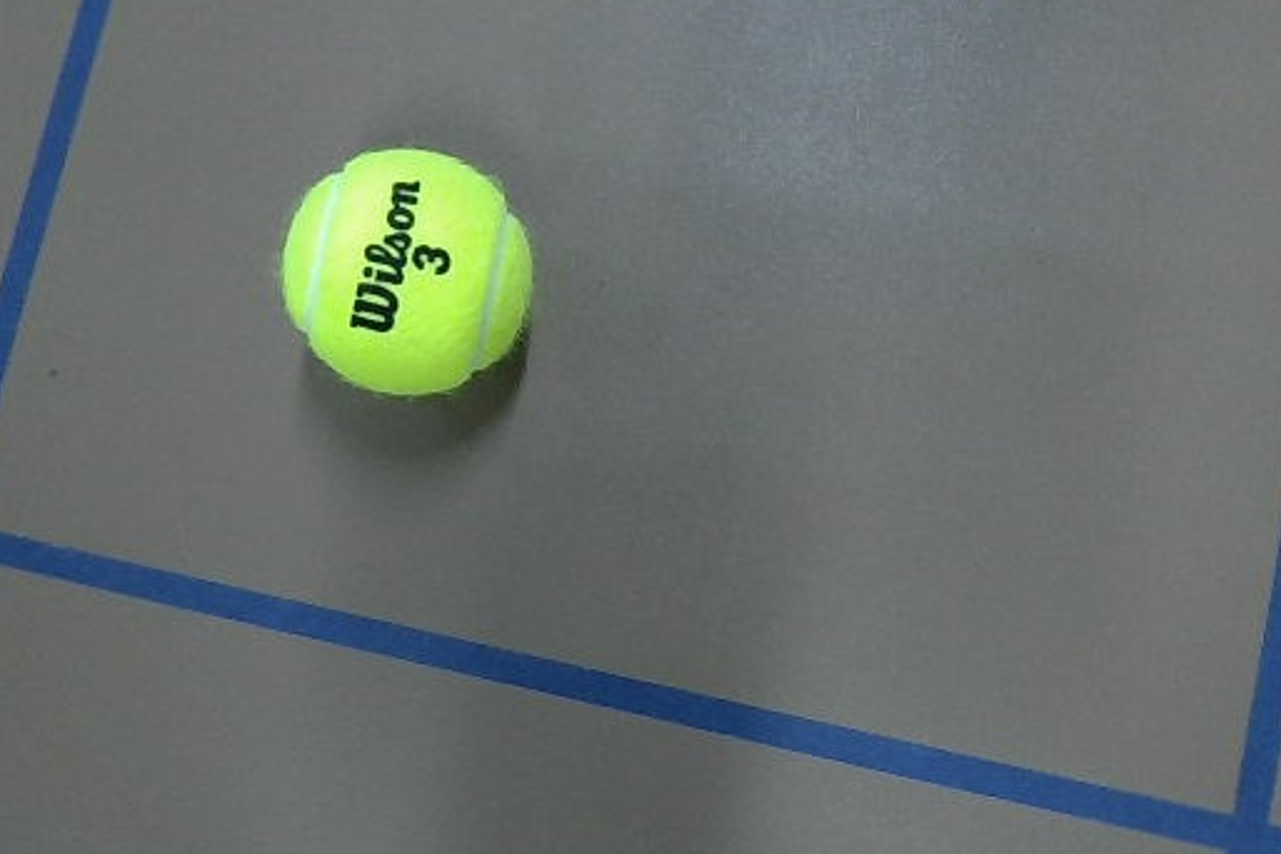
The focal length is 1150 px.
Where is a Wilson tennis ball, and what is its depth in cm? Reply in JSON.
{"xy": [405, 263], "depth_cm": 29.8}
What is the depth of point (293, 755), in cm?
35.0
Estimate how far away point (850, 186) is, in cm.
35.6
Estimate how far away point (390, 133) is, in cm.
36.9
